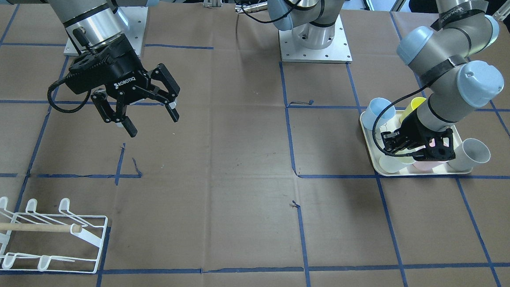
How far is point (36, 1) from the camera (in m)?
0.540
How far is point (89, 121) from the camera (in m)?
0.924
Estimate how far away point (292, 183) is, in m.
0.858
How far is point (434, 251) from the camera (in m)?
0.782
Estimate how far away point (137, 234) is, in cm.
76.9
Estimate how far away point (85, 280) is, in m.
0.712
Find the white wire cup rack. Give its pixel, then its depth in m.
(62, 241), 0.747 m
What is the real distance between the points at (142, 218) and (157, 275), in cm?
14.6
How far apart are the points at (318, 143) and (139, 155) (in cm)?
52.5
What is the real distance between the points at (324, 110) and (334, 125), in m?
0.063
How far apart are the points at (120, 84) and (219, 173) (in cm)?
41.6
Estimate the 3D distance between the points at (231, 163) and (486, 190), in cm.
72.8
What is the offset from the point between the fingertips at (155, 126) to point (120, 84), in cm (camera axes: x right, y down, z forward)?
-4.7, -7.1, -4.9
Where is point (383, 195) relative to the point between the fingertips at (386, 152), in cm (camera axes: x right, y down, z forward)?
-0.2, 12.2, 1.3
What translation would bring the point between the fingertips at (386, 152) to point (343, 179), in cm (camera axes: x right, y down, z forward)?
-10.8, 7.9, 2.8
